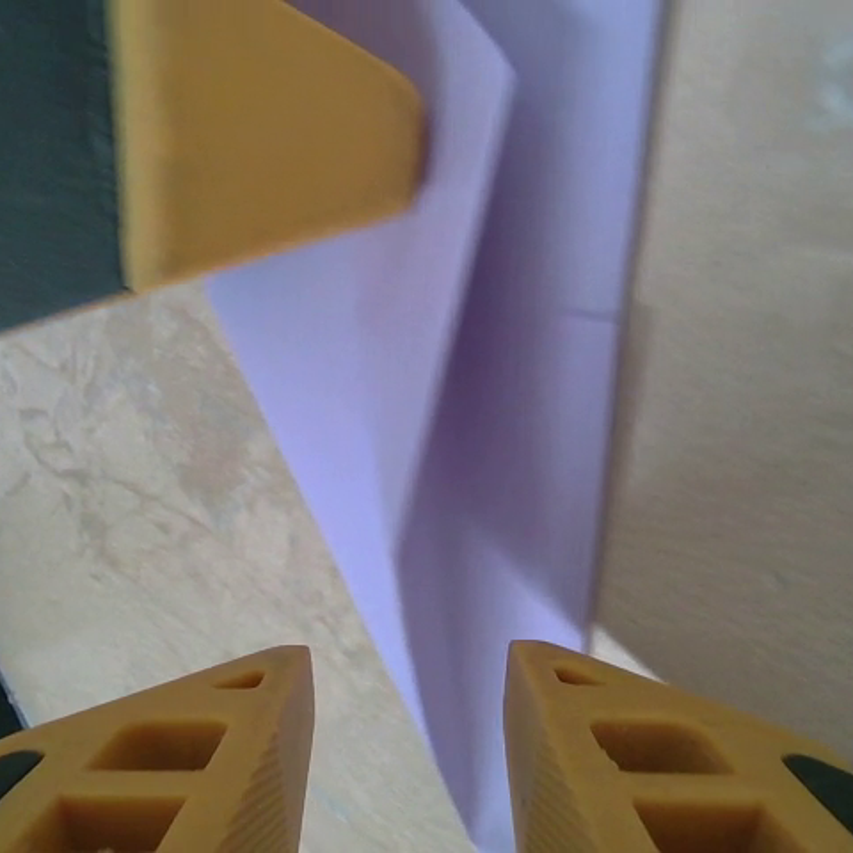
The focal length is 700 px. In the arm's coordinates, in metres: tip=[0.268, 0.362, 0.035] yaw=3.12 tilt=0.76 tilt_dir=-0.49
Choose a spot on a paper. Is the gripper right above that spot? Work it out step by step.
Paper: at (443, 443)
Spot straight below the gripper: (513, 614)
Gap right in the picture ≈ -0.014 m
Gap up in the picture ≈ 0.026 m
Picture right, in the arm's axes = (cos(yaw), sin(yaw)) = (cos(3.12), sin(3.12)) = (-1.000, 0.022)
Picture up, in the arm's axes = (-sin(yaw), cos(yaw)) = (-0.022, -1.000)
Move = gap right * picture right + gap up * picture up = -0.014 * (-1.000, 0.022) + 0.026 * (-0.022, -1.000) = (0.013, -0.026) m
Target = tip + move = (0.268, 0.362) + (0.013, -0.026) = (0.281, 0.336) m
Distance to move = sqrt(0.013^2 + (-0.026)^2) = 0.029 m
Lined up (within 0.02 m)? 0.029 >= 0.02, so no
